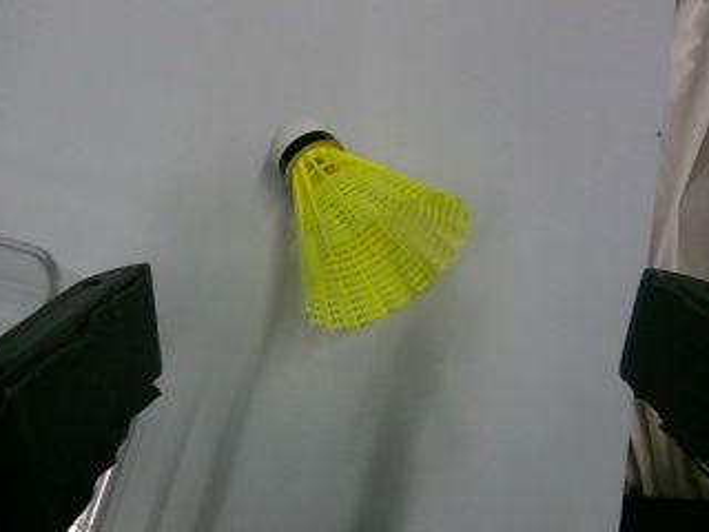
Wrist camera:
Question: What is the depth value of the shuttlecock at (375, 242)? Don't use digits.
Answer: Twenty centimetres.

